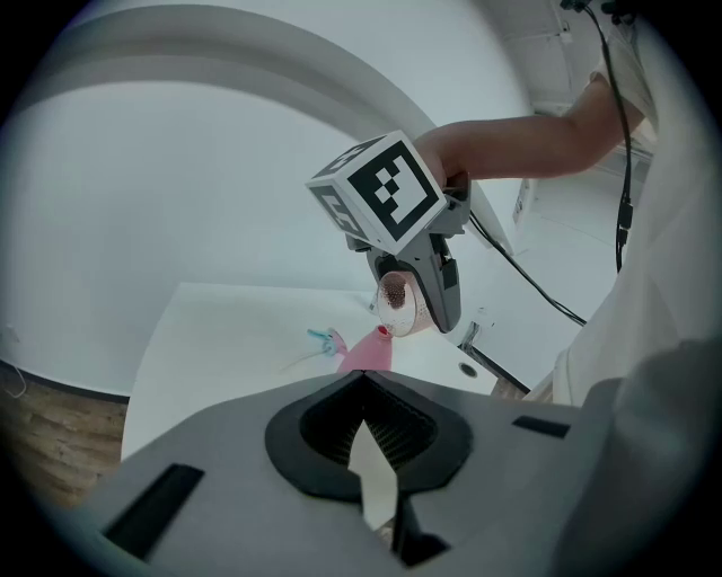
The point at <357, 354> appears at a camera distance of 0.24 m.
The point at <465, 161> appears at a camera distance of 0.13 m.
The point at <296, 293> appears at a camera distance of 0.55 m.
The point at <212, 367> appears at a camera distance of 0.21 m.
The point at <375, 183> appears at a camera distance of 0.09 m.
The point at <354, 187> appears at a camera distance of 0.09 m.
